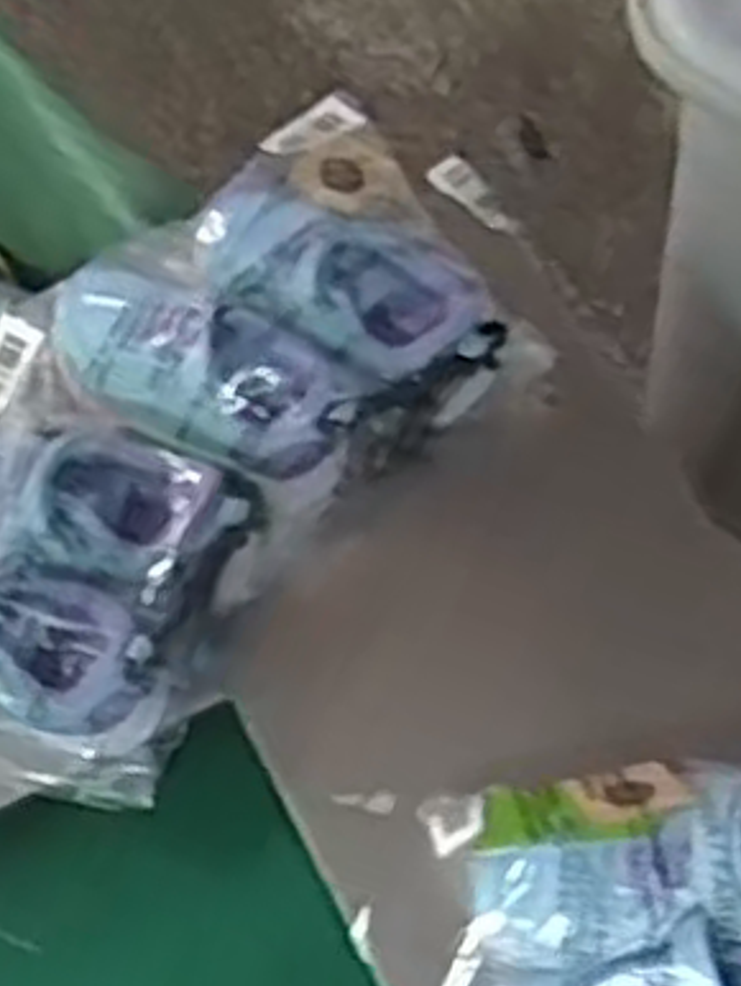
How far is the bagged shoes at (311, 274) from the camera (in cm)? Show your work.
Edge pixels: (78, 391), (398, 163)
Physical size ≈ 19.0 cm
Size in pixels = √((398 - 78)² + (391 - 163)²) = 393 px
Focal length ≈ 1630 px
Distance = focal length × physical size / size in pixels = 1630 × 19.0 / 393 = 78.8 cm
